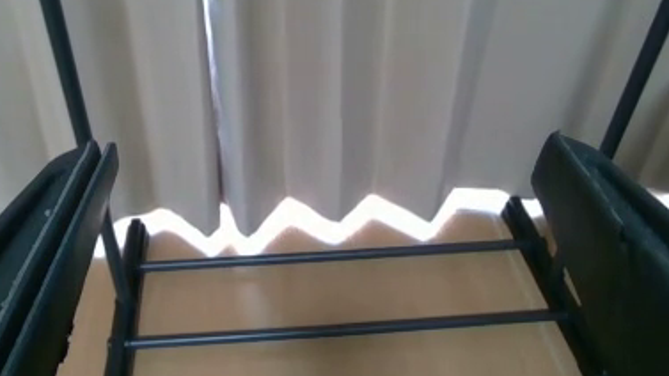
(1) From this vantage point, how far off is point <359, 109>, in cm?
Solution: Its depth is about 100.0 centimeters.
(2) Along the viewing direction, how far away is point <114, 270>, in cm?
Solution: Depth: 90.9 centimeters.
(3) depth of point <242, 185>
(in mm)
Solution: 1044 millimeters.
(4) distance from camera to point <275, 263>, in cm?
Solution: Maybe 109.9 centimeters.
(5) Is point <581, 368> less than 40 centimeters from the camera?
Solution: no
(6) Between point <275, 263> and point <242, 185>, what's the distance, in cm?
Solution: Close to 16.7 centimeters.
